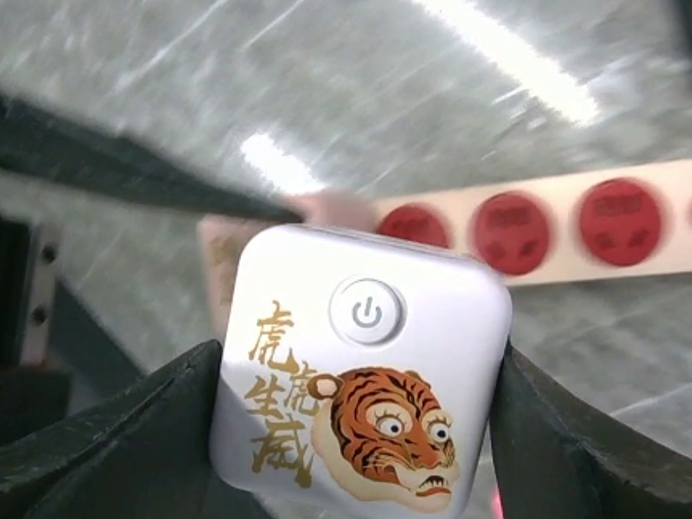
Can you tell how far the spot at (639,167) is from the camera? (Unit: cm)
Around 25.4 cm
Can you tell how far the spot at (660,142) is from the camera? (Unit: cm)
Around 27.6 cm
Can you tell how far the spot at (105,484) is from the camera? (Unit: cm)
Around 8.7 cm
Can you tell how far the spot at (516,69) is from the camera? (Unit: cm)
Around 29.9 cm
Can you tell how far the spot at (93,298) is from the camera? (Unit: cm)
Around 40.0 cm
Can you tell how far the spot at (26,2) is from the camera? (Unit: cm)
Around 40.9 cm
